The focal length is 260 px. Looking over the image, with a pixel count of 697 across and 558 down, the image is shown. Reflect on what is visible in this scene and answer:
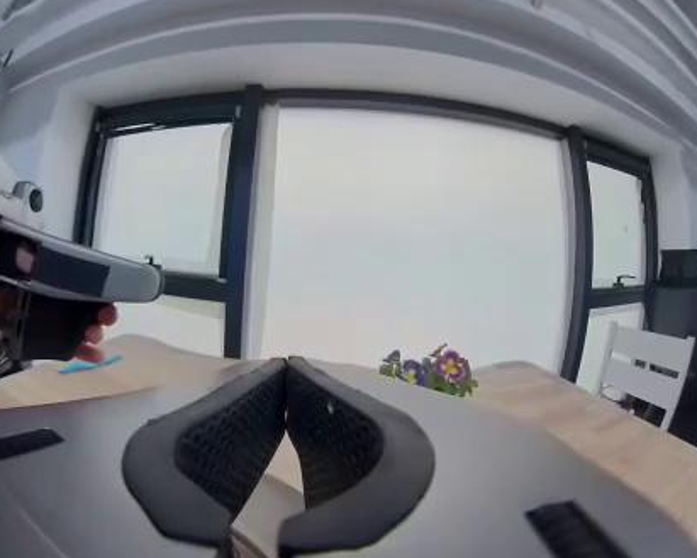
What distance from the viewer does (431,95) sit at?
0.99 metres

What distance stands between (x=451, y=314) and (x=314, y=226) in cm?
72.4

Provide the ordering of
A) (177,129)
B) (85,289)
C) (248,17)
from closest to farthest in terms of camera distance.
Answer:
(85,289), (248,17), (177,129)

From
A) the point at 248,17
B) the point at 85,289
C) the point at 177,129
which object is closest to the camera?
the point at 85,289

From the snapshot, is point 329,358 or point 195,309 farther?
point 329,358

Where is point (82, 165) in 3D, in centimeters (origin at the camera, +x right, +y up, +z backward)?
(-133.0, 54.1, -76.6)

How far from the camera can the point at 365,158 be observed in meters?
1.06

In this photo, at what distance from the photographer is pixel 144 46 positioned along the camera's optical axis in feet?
1.81

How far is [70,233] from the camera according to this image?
78.2 centimetres

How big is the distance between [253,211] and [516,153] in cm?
129.9

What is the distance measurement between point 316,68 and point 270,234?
28.18 inches

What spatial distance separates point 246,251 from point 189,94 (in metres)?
0.83

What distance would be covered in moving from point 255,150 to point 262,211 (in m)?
0.26

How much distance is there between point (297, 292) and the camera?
1.09 m

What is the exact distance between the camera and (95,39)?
1.596 ft

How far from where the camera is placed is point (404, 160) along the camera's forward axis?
3.531 ft

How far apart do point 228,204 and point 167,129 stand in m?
0.54

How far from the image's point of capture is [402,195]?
1092mm

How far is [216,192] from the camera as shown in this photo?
37.64 inches

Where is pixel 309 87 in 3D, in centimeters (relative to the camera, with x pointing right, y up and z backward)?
(-13.3, 83.1, -92.0)

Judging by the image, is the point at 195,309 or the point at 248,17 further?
the point at 195,309

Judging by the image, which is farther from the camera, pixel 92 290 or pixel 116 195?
pixel 116 195

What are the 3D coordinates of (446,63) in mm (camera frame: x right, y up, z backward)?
(414, 765, -758)
